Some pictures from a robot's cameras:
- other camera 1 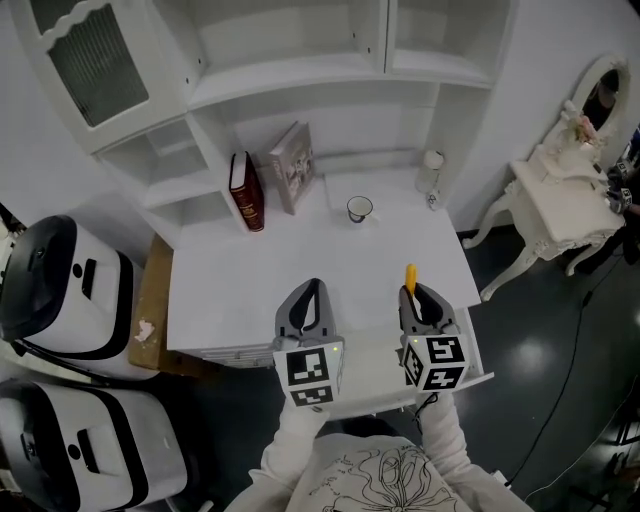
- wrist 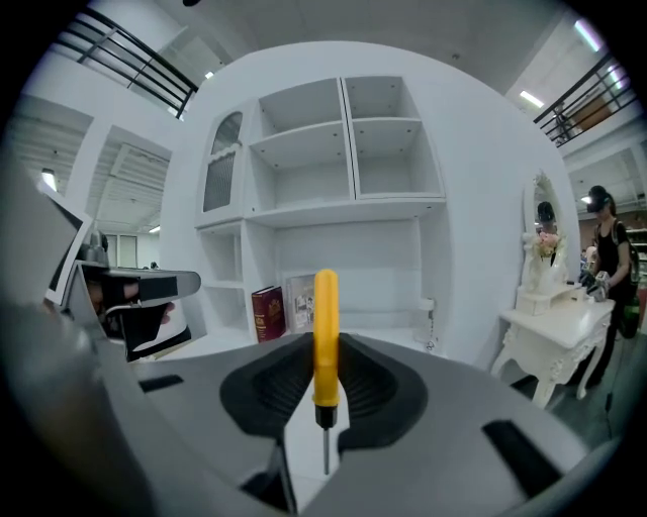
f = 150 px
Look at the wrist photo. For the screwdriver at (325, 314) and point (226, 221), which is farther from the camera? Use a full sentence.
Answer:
Given the screwdriver at (325, 314) and point (226, 221), the farther one from the lens is point (226, 221).
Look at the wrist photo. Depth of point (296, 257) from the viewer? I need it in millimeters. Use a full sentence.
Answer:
Looking through the camera, point (296, 257) is about 754 mm away.
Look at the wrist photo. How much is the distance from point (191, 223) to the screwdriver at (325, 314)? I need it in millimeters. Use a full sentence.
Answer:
The straight-line distance between point (191, 223) and the screwdriver at (325, 314) is 815 mm.
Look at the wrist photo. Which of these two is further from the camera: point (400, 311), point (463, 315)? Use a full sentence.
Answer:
From the camera's viewpoint, the farther of point (400, 311) and point (463, 315) is point (400, 311).
